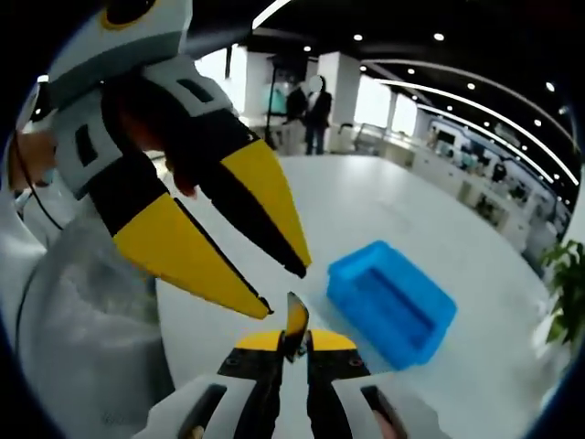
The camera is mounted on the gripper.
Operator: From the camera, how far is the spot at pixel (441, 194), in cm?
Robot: I'd say 73 centimetres.
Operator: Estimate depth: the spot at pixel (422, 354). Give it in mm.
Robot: That's 144 millimetres.
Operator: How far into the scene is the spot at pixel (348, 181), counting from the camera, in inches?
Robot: The depth is 25 inches.
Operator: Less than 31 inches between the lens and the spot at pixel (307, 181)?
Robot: Yes
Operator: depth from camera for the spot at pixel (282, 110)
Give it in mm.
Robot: Somewhere near 1497 millimetres.
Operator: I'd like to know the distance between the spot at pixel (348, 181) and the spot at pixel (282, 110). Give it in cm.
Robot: Best guess: 131 centimetres.
